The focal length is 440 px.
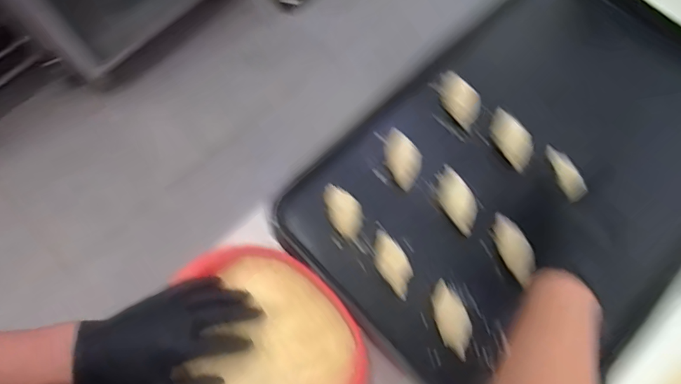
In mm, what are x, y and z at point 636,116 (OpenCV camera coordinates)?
(398, -102, 591)

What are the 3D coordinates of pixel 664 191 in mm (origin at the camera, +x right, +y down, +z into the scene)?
(426, -1, 580)

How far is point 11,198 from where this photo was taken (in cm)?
164.6

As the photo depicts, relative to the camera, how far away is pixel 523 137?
0.562m

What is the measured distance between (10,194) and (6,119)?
0.282 m

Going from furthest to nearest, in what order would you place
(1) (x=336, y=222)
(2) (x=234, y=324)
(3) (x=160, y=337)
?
(1) (x=336, y=222) > (2) (x=234, y=324) > (3) (x=160, y=337)

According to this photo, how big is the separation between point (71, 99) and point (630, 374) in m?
1.873

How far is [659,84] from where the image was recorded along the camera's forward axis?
1.915 ft

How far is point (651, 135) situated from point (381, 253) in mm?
405

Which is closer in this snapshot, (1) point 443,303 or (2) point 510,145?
(1) point 443,303

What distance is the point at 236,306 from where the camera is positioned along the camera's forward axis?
46.0 centimetres

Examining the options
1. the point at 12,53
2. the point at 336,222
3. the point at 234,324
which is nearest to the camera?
the point at 234,324

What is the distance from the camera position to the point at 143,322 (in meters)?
0.427

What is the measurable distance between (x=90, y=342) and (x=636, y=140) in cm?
69.3

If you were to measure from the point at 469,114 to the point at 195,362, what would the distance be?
442 millimetres

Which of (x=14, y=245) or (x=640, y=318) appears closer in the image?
(x=640, y=318)

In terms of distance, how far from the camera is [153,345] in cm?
42.0

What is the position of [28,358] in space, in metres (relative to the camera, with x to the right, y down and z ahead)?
(-0.285, 0.152, 0.401)

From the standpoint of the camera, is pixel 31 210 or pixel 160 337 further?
pixel 31 210

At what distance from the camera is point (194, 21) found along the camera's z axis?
1741 millimetres

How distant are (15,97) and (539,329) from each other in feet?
6.340

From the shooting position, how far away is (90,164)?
1.702m

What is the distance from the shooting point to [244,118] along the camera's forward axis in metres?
1.967
